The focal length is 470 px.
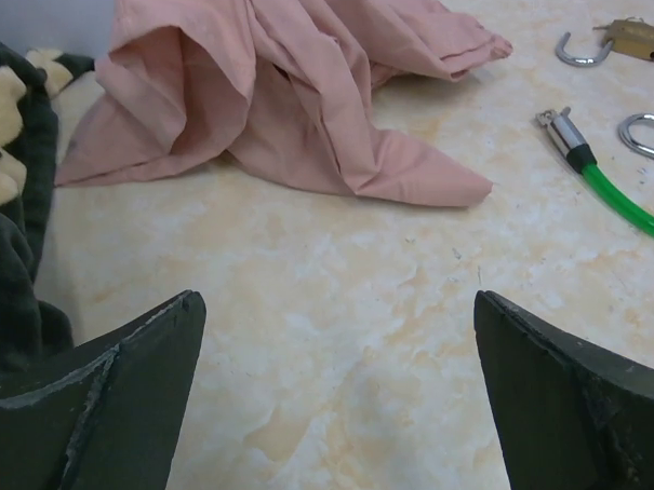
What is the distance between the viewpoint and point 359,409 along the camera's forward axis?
293mm

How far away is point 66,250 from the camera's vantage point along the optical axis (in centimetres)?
37.3

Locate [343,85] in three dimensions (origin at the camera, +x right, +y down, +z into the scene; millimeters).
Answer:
(12, -113, 330)

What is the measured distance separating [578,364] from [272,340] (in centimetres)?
25.4

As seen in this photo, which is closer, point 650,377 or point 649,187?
point 650,377

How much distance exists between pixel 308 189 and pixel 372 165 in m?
0.066

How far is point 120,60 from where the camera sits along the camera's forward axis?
31.4cm

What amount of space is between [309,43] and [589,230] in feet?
0.875

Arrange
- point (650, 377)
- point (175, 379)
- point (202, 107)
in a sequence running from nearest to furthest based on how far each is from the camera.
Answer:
1. point (650, 377)
2. point (175, 379)
3. point (202, 107)

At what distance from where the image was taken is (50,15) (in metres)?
0.499

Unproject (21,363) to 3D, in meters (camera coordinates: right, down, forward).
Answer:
(-0.144, 0.056, 0.222)

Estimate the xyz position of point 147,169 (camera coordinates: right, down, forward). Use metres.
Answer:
(-0.159, -0.067, 0.417)

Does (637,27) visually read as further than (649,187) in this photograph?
Yes

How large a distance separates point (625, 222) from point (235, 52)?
338 mm

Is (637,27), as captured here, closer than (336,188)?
No

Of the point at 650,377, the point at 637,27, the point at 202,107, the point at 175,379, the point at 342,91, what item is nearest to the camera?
the point at 650,377

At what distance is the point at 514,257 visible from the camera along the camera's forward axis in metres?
0.362

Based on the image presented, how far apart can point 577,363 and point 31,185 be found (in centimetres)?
42.2

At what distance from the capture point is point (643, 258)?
35.9cm

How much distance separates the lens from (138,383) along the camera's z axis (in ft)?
0.336

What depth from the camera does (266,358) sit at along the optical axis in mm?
315

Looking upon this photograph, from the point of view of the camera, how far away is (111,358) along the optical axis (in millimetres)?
92

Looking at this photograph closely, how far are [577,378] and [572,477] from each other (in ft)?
0.064
